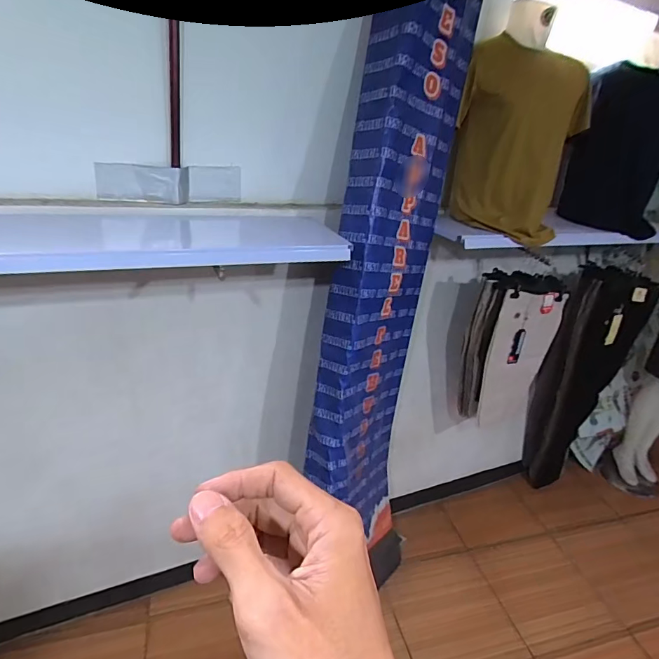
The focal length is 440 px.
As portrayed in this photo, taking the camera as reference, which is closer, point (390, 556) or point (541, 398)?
point (390, 556)

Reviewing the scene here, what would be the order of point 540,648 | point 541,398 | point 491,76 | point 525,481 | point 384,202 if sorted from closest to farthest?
point 384,202, point 491,76, point 540,648, point 541,398, point 525,481

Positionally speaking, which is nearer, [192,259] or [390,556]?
[192,259]

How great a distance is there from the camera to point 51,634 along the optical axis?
1.322 metres

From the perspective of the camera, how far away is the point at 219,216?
1.340 metres

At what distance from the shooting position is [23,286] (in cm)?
112.4

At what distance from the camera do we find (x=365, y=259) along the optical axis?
120.2 centimetres

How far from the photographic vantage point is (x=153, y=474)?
1.446 m

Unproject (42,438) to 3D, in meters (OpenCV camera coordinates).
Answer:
(-0.838, 0.318, 1.292)

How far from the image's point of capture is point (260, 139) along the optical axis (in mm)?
1280

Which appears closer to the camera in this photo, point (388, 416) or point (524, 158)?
point (524, 158)

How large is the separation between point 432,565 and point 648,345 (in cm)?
141.0

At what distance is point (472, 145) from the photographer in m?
1.389

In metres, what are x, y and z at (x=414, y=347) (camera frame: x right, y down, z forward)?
(0.340, 0.071, 1.766)

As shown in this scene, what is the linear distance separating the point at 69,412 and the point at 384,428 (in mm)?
1012

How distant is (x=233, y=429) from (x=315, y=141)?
3.175ft

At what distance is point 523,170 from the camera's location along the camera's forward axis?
134.9 cm

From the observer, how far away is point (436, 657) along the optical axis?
1.432m

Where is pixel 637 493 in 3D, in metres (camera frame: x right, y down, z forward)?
(1.518, 0.810, 2.183)

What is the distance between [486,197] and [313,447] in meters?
0.960

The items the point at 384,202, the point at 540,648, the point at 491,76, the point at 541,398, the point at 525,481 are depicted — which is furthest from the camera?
the point at 525,481

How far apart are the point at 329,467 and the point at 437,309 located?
2.546ft

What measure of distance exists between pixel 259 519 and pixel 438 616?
1.609 metres
